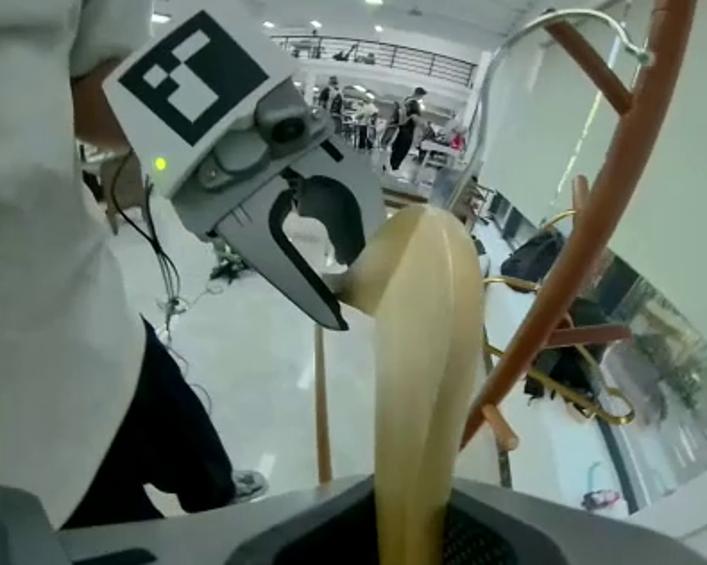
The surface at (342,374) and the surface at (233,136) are 127.6 centimetres apart.
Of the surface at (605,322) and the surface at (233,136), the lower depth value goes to the surface at (233,136).
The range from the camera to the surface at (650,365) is 62.5 centimetres.
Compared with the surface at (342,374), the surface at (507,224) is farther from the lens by 117.9 centimetres.
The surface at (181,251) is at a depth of 217.7 centimetres.
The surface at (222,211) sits 15.7 centimetres from the camera.
